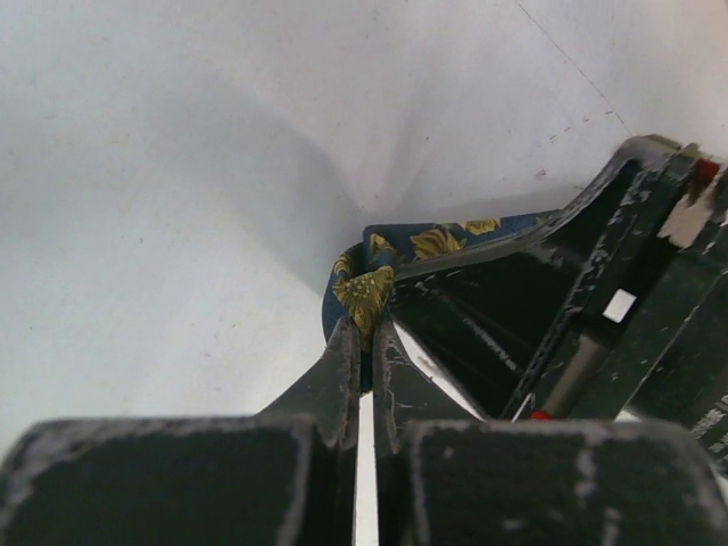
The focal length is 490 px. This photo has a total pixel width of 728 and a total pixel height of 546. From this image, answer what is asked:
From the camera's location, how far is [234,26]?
18.4cm

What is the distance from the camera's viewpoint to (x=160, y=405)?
0.627ft

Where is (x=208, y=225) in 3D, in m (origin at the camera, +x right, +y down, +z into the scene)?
(-0.060, -0.018, 0.190)

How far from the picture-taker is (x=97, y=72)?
16.7 centimetres

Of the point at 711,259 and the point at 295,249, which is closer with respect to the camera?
the point at 711,259

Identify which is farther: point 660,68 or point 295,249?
point 660,68

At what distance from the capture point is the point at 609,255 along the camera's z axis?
0.126 meters

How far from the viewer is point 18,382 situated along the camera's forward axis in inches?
6.68

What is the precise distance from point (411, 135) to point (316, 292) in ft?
0.273

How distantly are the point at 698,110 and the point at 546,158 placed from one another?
139mm

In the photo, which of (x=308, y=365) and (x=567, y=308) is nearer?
(x=567, y=308)

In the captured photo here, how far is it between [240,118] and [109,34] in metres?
0.050

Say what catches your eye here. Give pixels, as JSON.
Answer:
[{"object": "tie", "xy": [418, 240]}]

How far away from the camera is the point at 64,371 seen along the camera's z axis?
0.575ft

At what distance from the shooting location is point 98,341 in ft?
0.587

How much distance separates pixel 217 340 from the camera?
19.7 centimetres

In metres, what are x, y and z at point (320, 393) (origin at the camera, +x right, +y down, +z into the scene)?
(-0.008, 0.022, 0.089)

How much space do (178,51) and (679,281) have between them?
0.175 metres
